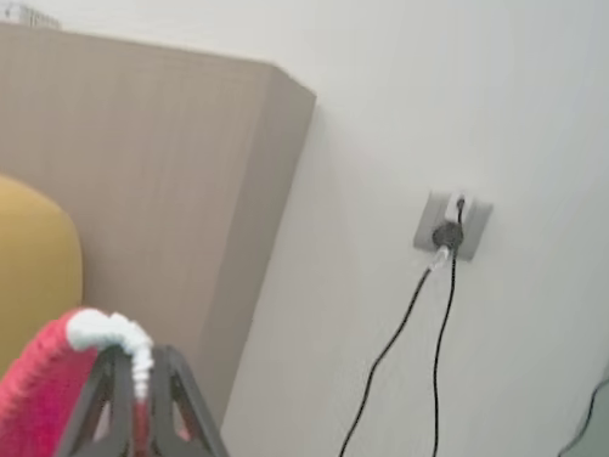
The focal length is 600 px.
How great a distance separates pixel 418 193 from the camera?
965 millimetres

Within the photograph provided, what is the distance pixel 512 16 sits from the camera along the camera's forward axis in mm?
930

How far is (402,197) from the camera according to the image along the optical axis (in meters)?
0.964

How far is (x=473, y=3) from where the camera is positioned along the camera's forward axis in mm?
934
